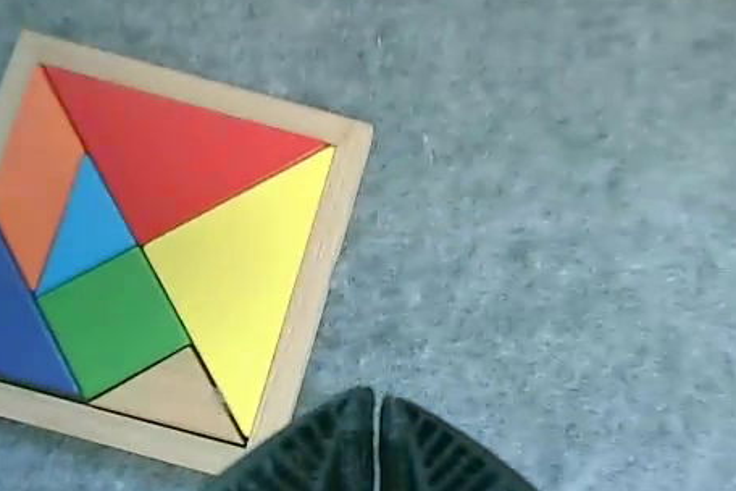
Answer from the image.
Which sideways nudge to the green square is the risky one with the yellow triangle near (226, 267) nearby, left or right from the camera's view?
right

Viewed upside down, would the yellow triangle near (226, 267) look lower in the photo than the red triangle near (170, 157)?
no

After a horizontal flip (left swapped with right), which half of the image would the tan triangle near (173, 394) be in, right or left?
right

To lose sight of the red triangle near (170, 157) as quickly as possible by panning, which way should the camera go, right or left?
right

If someone blew on the yellow triangle near (226, 267) from the side facing the middle of the photo, which way would it drift in the image, left or right?
left

